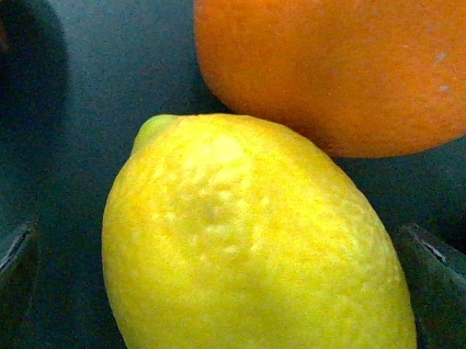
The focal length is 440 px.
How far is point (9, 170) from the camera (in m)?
0.12
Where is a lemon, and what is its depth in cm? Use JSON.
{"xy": [256, 282], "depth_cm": 7.1}
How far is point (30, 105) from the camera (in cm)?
13.2
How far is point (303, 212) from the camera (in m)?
0.08
